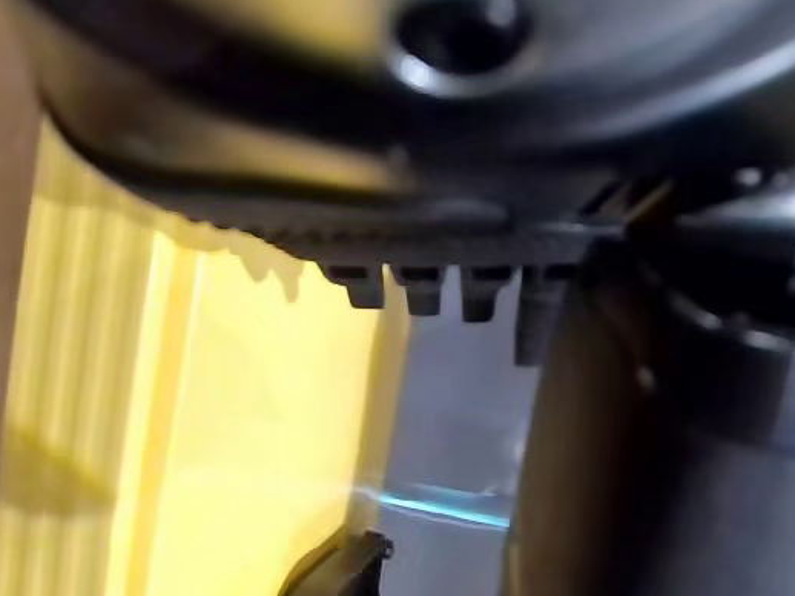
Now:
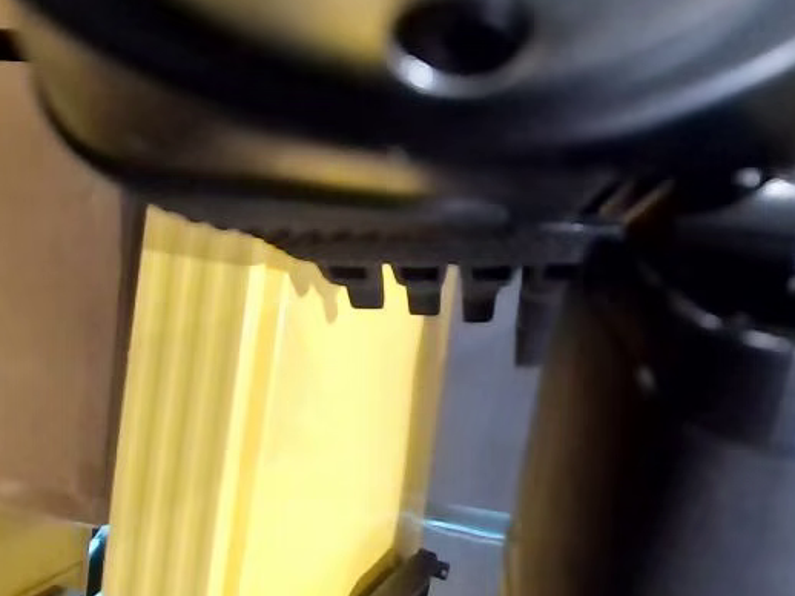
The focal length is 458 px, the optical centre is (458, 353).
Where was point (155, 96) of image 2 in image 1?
on the gripper
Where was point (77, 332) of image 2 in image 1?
out of view
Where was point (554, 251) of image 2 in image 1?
on the gripper
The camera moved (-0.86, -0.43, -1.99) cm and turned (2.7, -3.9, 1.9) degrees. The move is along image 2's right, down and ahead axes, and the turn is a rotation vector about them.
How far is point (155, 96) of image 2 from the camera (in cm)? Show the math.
In image 1: it moves with the camera, so can't triangulate
Depth ~ 5.1 cm
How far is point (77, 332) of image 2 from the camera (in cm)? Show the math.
In image 1: out of view, so can't triangulate
Depth ~ 35.3 cm
